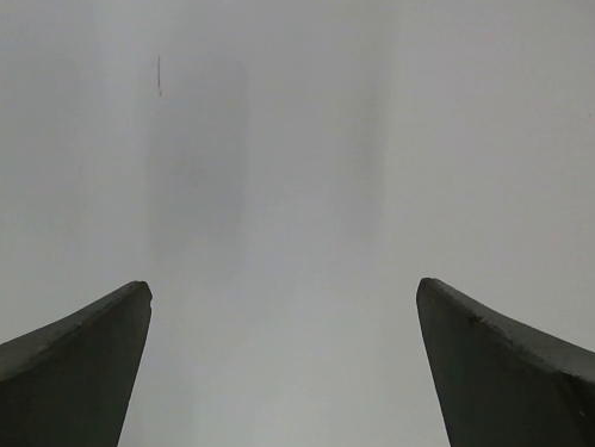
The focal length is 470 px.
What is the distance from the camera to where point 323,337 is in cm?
33.0

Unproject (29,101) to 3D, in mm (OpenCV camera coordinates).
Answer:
(-179, -81, 307)

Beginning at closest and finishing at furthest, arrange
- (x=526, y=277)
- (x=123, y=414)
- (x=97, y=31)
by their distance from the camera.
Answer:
(x=123, y=414)
(x=97, y=31)
(x=526, y=277)

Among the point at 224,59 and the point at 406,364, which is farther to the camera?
the point at 406,364

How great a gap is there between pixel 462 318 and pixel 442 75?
24.0 cm

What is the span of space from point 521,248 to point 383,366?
0.128 m

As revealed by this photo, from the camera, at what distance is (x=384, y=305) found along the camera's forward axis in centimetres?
32.9

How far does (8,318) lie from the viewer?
32.2 cm

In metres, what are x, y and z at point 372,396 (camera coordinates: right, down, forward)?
(0.055, 0.126, 0.336)

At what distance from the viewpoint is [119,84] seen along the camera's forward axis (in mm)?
308

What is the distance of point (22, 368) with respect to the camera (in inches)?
3.09

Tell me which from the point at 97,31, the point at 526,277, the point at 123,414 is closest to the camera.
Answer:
the point at 123,414

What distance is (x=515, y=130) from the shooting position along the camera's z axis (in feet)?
1.039

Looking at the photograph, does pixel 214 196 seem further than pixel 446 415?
Yes

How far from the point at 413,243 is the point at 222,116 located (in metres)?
0.156

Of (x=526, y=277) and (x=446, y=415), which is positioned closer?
(x=446, y=415)

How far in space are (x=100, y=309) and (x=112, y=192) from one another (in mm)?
220

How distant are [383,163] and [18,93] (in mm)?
248

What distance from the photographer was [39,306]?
0.322 metres

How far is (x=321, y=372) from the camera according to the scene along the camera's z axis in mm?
333

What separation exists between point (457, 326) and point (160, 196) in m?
0.245

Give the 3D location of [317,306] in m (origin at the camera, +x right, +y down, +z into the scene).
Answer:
(0.014, 0.059, 0.328)

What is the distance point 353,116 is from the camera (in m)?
0.314
